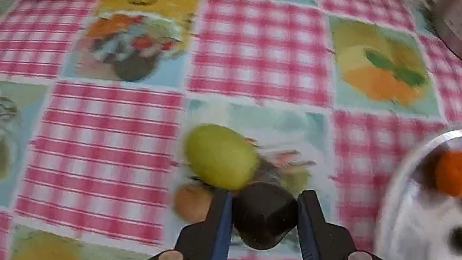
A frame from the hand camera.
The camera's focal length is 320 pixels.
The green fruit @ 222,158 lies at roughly 0.200 metres from the camera.
